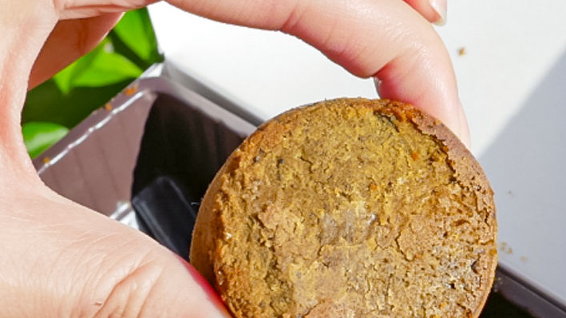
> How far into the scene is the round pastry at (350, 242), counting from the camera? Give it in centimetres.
approximately 23.5 centimetres
